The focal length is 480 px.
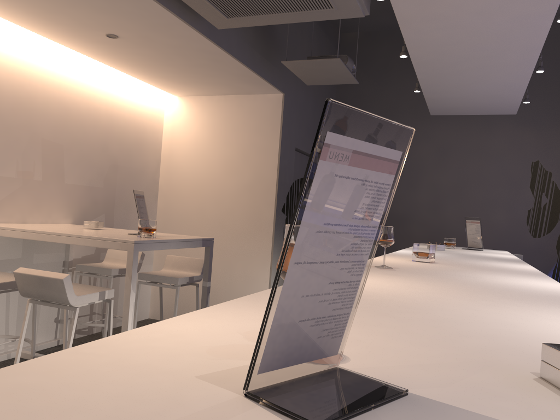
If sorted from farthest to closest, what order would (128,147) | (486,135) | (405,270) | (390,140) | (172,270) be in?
(486,135), (128,147), (172,270), (405,270), (390,140)

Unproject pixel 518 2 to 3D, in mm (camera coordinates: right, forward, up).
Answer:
(1342, 2726, 1166)

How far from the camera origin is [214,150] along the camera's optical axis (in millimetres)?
5427

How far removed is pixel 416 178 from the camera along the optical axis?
21.5 ft

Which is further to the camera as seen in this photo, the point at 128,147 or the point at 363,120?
the point at 128,147

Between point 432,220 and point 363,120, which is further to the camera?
point 432,220

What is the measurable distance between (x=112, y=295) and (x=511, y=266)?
2.55 m

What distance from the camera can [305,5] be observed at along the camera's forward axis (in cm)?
324

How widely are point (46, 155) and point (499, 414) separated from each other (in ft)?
14.2

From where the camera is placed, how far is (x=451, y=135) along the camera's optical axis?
641cm

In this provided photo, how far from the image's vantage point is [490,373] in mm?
714

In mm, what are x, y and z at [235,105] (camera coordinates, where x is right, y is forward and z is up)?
(-485, 5347, 1155)

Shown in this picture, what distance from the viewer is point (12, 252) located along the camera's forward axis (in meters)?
3.91

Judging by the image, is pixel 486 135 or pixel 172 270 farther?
pixel 486 135

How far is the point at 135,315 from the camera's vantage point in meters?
4.02

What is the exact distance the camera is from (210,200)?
5.42m

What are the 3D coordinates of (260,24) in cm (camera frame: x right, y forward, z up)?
(-14, 331, 127)

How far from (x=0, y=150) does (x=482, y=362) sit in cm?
396

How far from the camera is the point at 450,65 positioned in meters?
3.88

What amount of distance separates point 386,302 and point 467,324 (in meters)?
0.26

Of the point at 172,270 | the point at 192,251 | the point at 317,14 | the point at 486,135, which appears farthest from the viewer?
the point at 486,135

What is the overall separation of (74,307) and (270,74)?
290cm

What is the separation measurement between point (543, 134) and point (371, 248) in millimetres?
6312
